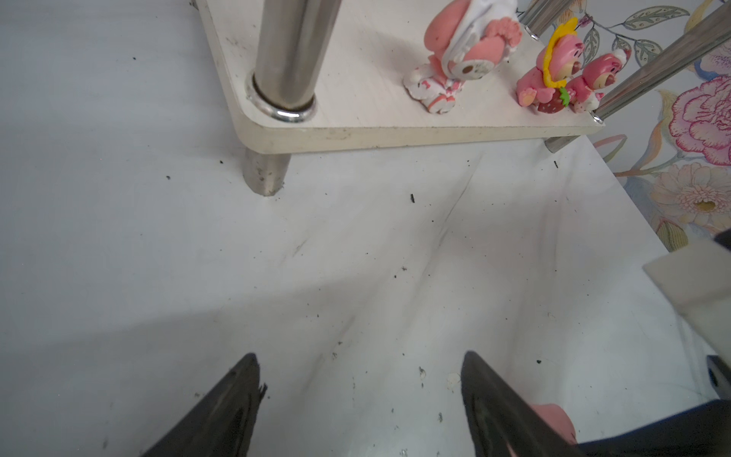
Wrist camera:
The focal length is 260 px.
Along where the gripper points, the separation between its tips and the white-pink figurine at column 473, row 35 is 85 mm.
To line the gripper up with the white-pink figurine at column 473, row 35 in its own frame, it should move 55 mm to the right and 107 mm up.
